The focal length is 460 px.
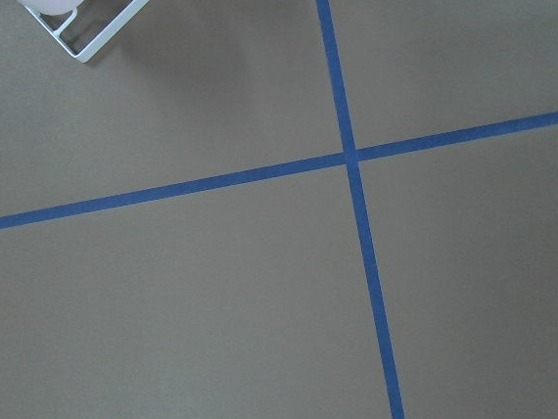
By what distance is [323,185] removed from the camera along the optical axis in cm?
36.1

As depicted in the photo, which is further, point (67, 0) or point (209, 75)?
point (209, 75)

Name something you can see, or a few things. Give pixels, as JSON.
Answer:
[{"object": "wire rack", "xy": [93, 25]}]

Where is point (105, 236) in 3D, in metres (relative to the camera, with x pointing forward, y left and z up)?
(0.375, 0.143, -0.022)

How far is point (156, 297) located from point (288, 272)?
11.0 centimetres

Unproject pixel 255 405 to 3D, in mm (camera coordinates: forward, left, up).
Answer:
(368, 19, -159)

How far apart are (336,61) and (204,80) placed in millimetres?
106

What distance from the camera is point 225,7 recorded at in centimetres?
36.2

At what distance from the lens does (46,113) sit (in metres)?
0.376

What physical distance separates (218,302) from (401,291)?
0.480 feet

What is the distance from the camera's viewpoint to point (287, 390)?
0.366 m

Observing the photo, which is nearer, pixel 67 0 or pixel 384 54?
pixel 67 0

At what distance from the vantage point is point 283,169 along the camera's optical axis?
0.363m

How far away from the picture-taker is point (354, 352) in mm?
362

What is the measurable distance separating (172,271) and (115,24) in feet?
0.664

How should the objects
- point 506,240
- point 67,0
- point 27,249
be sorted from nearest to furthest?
point 67,0
point 506,240
point 27,249

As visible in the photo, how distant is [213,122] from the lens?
0.366 metres

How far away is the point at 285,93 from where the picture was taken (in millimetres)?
361
